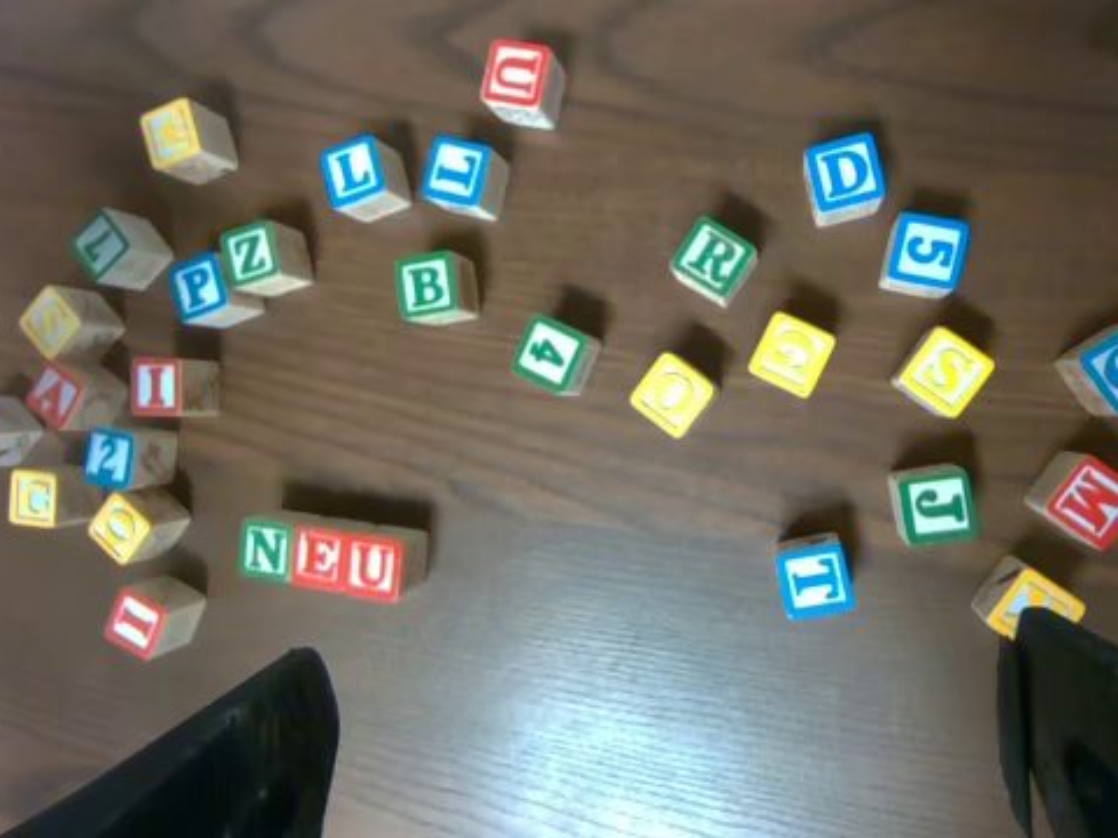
**Spin the picture a full turn in its own plane. Which side of the yellow block located at (790, 357) is the blue-lettered cube located at (464, 182) on then, right or left?**
left

**With the camera held level facing south, which way from centre lies the yellow block located at (790, 357), west or east?**
west

